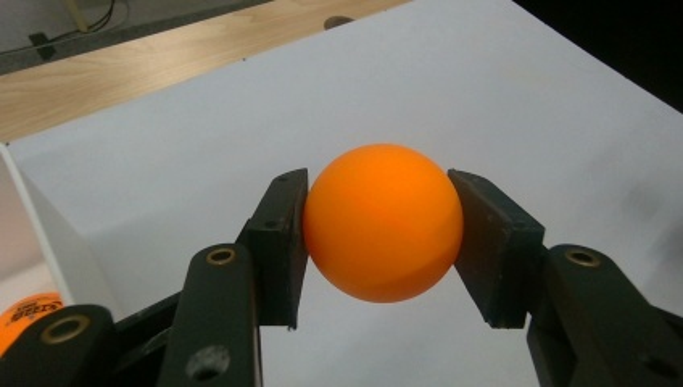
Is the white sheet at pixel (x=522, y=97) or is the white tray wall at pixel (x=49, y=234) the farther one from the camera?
The white sheet
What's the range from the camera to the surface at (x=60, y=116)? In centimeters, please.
30.4 centimeters
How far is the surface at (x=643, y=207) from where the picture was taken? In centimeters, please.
32.9 centimeters
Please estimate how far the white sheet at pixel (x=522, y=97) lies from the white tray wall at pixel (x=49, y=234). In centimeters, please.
42.2 centimeters
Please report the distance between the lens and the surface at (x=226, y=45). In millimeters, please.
388 millimeters
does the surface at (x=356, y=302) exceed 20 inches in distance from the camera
No
